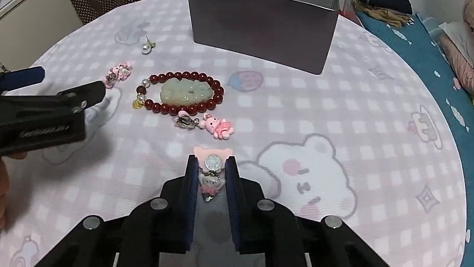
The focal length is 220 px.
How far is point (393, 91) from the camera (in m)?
0.171
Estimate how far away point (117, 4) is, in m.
0.701
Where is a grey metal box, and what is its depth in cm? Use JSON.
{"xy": [273, 15], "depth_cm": 17.1}
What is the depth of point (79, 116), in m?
0.110
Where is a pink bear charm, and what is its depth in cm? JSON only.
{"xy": [221, 128], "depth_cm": 15.7}
